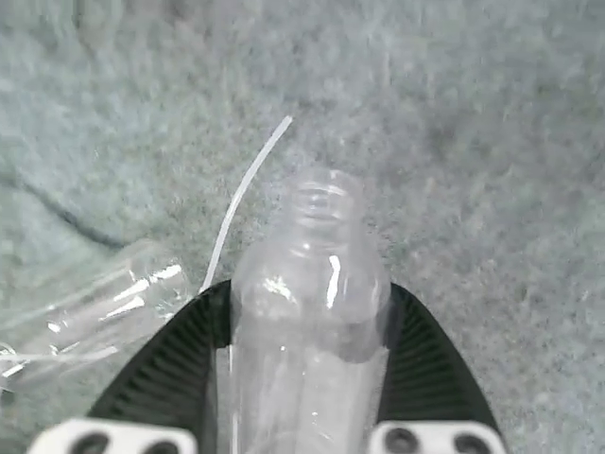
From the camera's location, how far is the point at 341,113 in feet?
0.620

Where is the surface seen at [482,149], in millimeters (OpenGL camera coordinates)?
(83, 34, -194)

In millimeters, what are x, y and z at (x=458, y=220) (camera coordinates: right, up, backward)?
(77, 2, -206)

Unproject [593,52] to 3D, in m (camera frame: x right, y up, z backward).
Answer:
(0.123, 0.072, -0.179)

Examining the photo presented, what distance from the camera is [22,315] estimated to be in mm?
224

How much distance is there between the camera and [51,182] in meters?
0.200

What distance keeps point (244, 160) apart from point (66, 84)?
0.266 feet

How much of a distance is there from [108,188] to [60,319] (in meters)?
0.078

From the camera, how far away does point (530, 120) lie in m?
0.189

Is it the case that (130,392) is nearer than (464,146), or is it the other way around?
(130,392)

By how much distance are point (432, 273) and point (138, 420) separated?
0.168 m

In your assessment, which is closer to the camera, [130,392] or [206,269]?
[130,392]

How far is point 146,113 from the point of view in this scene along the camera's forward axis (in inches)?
7.44

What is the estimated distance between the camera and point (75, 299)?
22.0 centimetres

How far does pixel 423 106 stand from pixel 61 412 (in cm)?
25.3

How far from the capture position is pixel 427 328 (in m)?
0.110

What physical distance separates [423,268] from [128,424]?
167 millimetres

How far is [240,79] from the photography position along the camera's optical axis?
7.24 inches

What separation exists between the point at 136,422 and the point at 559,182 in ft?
0.658

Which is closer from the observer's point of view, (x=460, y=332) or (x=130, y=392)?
(x=130, y=392)

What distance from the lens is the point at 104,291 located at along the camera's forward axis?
0.718 feet
